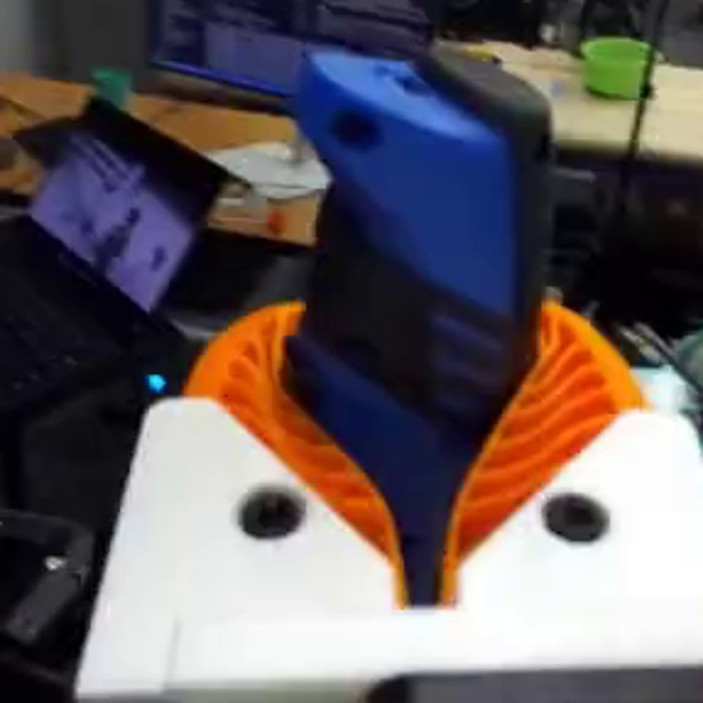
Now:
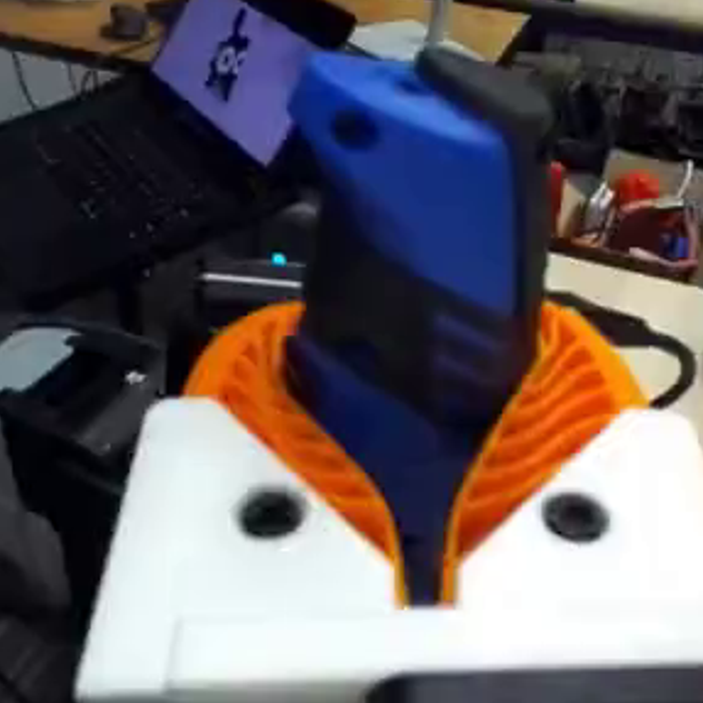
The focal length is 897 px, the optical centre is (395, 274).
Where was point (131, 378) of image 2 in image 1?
[51, 564]
